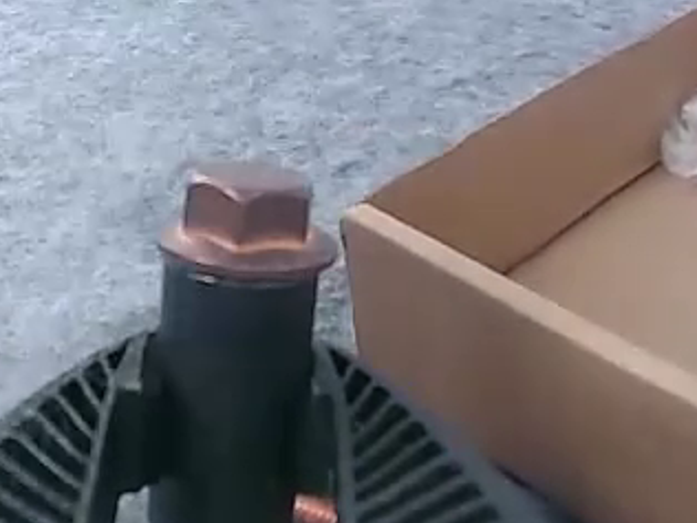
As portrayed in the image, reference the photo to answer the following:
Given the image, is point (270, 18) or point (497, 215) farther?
point (270, 18)

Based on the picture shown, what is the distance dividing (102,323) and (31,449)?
0.455ft

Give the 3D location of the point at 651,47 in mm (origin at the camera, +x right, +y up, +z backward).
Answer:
(73, 52, -242)

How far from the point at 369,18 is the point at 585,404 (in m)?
0.256

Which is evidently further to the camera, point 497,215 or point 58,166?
point 58,166

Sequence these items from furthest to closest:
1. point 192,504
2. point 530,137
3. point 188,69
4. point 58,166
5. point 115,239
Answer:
point 188,69 > point 58,166 > point 115,239 > point 530,137 > point 192,504

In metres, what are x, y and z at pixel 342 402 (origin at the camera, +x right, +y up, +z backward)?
(-0.001, -0.015, -0.110)

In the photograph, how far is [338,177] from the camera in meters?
0.282

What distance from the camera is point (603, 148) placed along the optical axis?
0.796ft

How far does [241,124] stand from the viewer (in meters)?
0.316

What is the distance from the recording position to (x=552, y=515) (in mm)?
175

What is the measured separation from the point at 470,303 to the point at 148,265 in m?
0.113

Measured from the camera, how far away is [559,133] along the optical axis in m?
0.229

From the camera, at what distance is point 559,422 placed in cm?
16.2

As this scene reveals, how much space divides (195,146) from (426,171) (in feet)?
0.399

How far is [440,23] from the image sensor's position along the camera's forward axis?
1.227ft

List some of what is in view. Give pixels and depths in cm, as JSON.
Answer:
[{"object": "box wall", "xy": [552, 336], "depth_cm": 15.4}, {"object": "black sleeve", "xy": [228, 389], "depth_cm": 11.2}, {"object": "copper bolt", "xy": [248, 221], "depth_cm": 10.8}]

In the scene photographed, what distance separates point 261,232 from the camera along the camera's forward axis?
0.110 m
